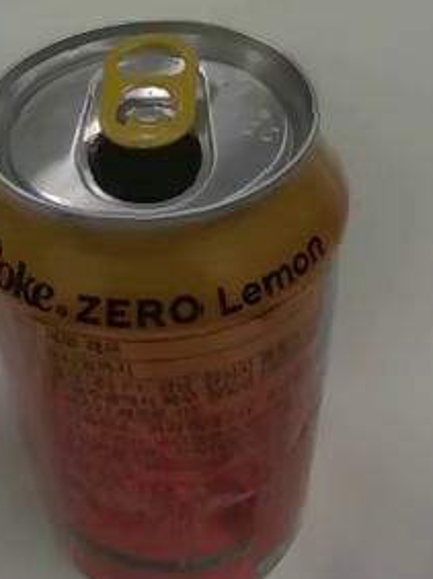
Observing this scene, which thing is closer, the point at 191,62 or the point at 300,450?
the point at 191,62

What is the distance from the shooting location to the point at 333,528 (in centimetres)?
21.8

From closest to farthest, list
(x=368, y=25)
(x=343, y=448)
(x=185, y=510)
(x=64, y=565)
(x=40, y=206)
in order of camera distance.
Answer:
(x=40, y=206) < (x=185, y=510) < (x=64, y=565) < (x=343, y=448) < (x=368, y=25)

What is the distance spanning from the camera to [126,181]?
12.0 cm

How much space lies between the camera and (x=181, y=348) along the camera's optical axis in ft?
0.401

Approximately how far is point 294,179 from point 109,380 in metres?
0.043

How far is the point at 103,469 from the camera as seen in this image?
0.492ft

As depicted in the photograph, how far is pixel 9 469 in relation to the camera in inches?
8.99

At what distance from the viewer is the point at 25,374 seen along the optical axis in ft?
0.454

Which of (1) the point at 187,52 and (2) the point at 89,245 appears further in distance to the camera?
(1) the point at 187,52

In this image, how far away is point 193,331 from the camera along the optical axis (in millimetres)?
120

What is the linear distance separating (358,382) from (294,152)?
13.8 centimetres

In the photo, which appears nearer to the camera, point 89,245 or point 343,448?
point 89,245

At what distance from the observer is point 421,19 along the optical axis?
0.396 metres

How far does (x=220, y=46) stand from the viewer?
5.50 inches

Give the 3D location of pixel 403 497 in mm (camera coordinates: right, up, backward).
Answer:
(50, -56, -224)

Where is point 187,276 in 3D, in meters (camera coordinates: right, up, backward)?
(-0.004, 0.002, -0.116)

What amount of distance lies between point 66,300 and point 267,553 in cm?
10.0

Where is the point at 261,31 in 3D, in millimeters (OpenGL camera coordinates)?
(22, 127, -392)

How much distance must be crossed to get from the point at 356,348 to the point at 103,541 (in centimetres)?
11.4

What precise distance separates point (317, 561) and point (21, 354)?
0.113 m

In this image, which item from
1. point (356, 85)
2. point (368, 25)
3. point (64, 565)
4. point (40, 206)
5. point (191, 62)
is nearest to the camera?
point (40, 206)

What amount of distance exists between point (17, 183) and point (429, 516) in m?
0.153
